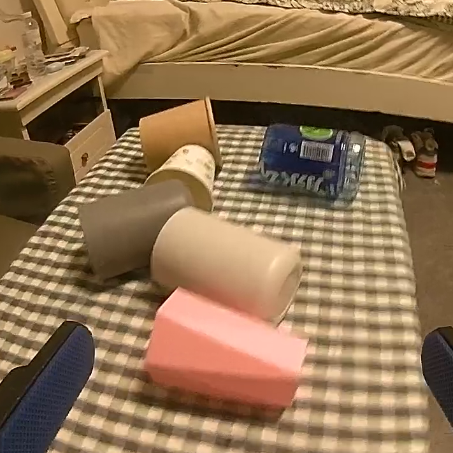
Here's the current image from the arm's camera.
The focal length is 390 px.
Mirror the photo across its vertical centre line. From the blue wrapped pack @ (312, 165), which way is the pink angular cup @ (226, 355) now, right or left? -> Right.
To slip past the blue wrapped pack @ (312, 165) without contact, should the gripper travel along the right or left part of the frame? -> Left.
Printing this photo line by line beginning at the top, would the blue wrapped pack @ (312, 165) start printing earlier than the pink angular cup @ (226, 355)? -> Yes.
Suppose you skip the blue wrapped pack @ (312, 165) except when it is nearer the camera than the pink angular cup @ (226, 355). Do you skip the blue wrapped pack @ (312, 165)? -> Yes.
